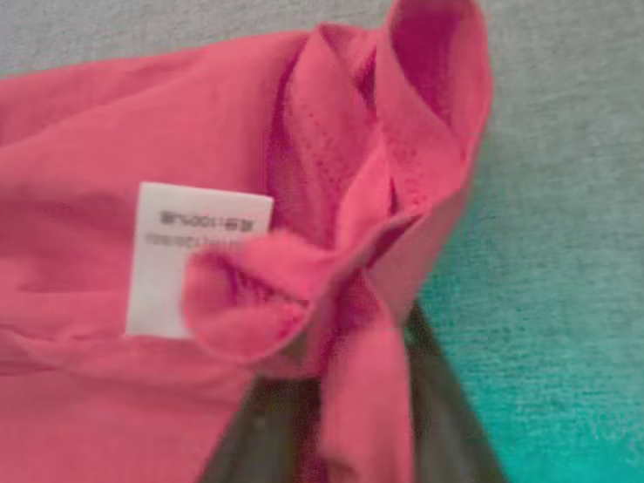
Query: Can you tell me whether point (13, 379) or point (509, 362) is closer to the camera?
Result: point (509, 362)
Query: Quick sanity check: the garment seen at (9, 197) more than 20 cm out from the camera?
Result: no
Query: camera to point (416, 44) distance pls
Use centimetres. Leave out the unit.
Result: 9.0
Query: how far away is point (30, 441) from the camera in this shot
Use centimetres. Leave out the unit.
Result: 10.7
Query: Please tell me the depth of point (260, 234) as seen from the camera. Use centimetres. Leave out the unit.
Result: 9.2
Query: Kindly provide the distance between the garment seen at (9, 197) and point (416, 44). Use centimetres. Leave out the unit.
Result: 10.4
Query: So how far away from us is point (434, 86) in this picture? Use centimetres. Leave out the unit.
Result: 9.1
